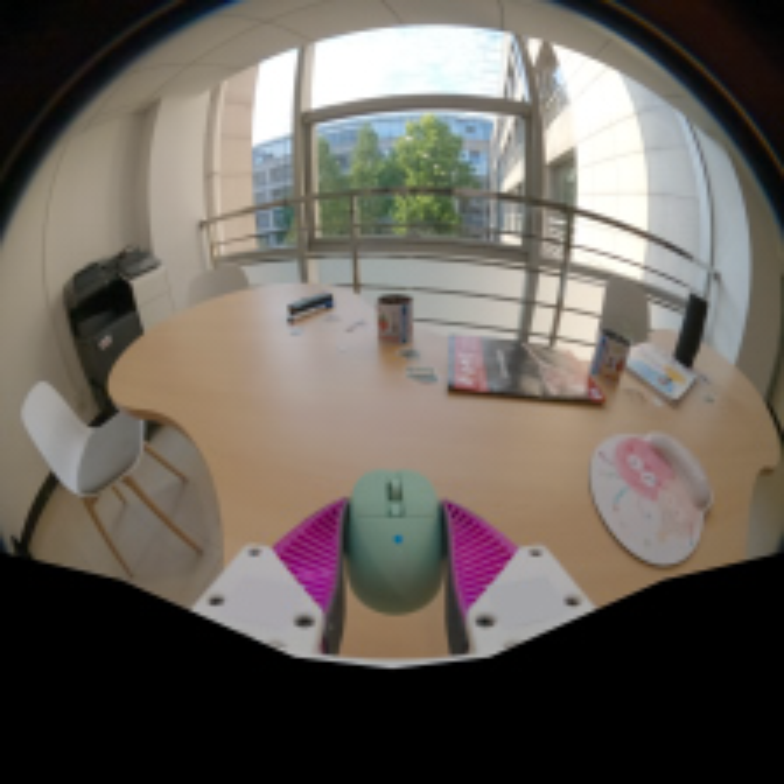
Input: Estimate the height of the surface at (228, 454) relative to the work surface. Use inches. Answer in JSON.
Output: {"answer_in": 0.0}
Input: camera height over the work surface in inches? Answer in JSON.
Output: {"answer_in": 10.5}
